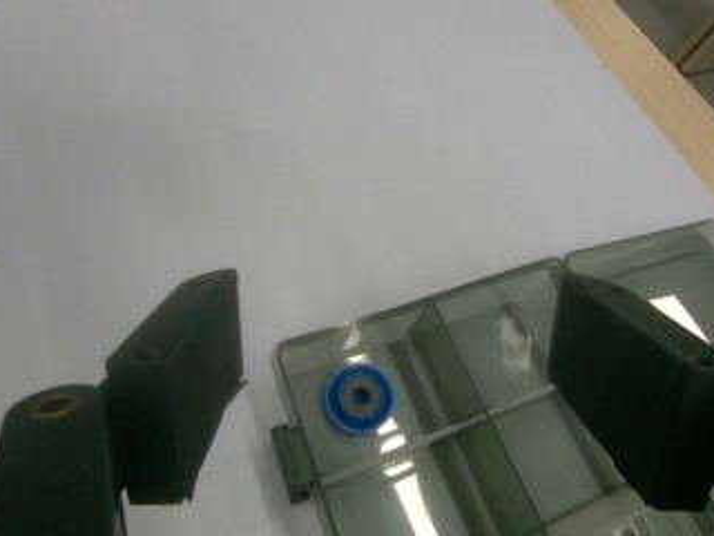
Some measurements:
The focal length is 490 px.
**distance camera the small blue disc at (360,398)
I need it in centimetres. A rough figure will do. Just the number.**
21

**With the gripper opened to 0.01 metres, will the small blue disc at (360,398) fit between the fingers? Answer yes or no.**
No.

